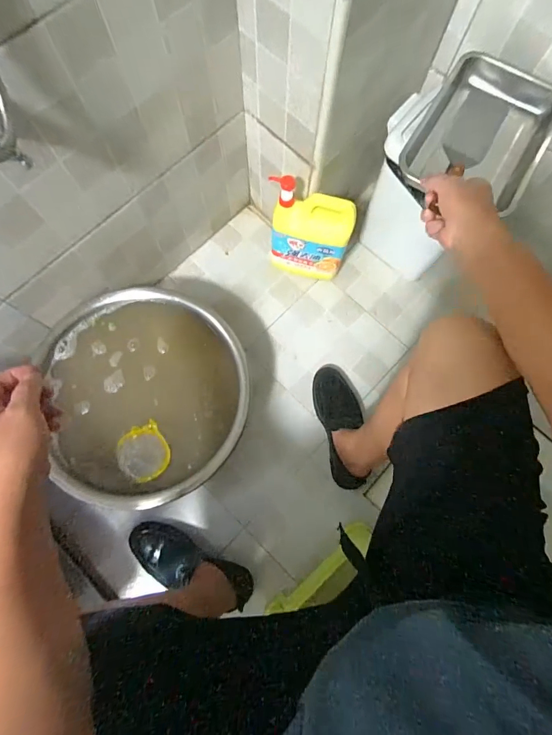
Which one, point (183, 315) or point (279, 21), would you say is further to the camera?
point (183, 315)

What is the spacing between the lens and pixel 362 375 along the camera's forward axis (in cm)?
96.1

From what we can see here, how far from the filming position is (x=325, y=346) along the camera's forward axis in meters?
0.98

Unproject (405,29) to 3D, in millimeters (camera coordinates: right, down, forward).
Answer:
(233, -611, 670)

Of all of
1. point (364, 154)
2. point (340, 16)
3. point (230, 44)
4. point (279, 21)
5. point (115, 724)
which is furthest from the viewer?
point (364, 154)

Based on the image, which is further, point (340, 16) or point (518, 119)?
point (518, 119)

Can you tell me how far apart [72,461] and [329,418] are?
567mm

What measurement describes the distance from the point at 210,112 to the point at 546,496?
0.85 meters

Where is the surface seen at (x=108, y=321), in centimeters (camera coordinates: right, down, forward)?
(-37.5, -10.3, 83.0)

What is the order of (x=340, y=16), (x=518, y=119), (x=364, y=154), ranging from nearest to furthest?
(x=340, y=16), (x=518, y=119), (x=364, y=154)

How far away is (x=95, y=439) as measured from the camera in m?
0.77

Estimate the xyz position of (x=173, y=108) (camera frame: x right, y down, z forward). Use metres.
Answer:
(-0.180, -0.457, 0.654)

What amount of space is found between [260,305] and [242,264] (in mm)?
130

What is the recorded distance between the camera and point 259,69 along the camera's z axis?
66.7 centimetres

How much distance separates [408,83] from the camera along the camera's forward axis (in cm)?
79.2

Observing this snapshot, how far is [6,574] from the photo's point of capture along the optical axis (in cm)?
35.6

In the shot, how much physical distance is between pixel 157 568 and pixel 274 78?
988 mm

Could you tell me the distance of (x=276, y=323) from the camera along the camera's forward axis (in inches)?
38.70

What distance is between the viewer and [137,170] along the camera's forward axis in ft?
2.26

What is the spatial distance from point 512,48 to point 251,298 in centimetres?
71.4

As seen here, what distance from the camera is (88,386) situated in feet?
2.62

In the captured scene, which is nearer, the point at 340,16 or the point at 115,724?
the point at 115,724

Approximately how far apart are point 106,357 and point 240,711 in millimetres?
660
